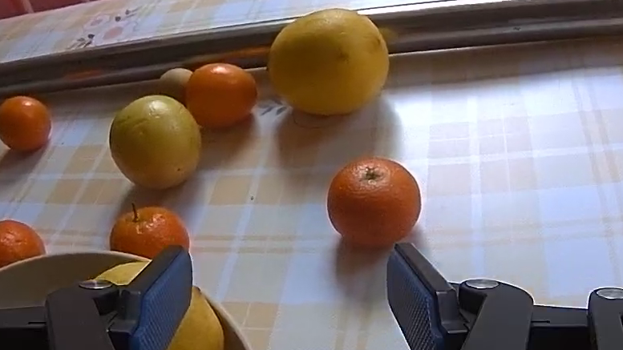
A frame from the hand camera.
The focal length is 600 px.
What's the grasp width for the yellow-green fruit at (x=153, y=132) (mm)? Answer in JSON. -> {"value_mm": 46}
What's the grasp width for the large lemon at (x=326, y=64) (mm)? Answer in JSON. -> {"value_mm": 61}
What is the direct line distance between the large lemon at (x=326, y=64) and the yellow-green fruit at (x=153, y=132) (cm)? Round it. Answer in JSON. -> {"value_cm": 9}
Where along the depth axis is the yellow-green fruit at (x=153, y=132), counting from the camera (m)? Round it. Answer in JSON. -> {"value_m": 0.28}
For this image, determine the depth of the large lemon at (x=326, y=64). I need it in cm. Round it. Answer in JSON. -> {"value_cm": 29}
